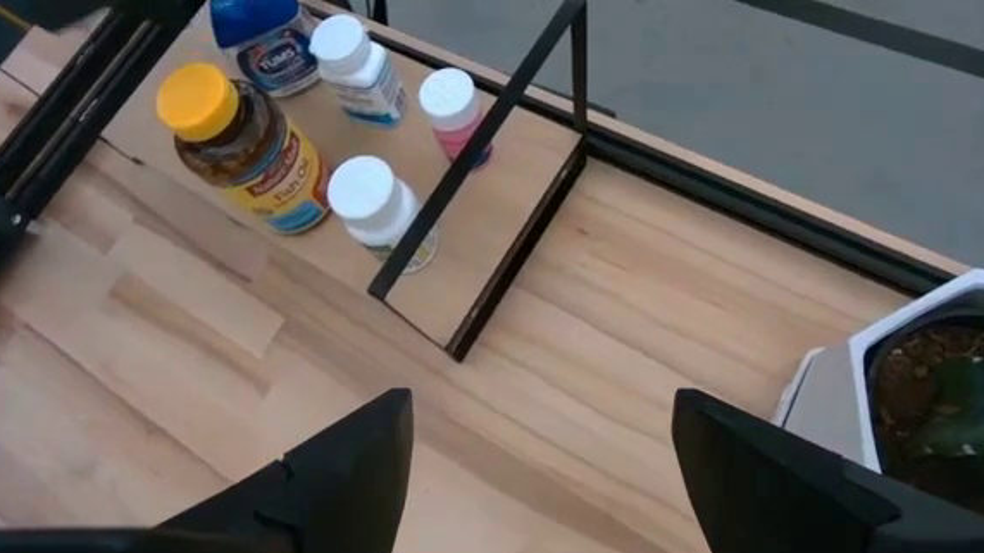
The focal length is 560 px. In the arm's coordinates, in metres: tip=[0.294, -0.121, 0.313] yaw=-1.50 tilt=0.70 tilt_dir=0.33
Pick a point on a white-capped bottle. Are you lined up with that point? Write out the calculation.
White-capped bottle: at (373, 200)
Going straight down, the gripper lands at: (602, 471)
Gap right in the image: about -0.125 m
Gap up in the image: about 0.156 m
Image right, in the arm's axes = (cos(yaw), sin(yaw)) = (cos(-1.50), sin(-1.50)) = (0.071, -0.997)
Image up, in the arm's axes = (-sin(yaw), cos(yaw)) = (0.997, 0.071)
Move = gap right * image right + gap up * image up = -0.125 * (0.071, -0.997) + 0.156 * (0.997, 0.071) = (0.147, 0.136) m
Goal = tip + move = (0.294, -0.121) + (0.147, 0.136) = (0.441, 0.015) m
Distance to move = sqrt(0.147^2 + 0.136^2) = 0.200 m
Lined up (within 0.02 m)? 0.200 >= 0.02, so no
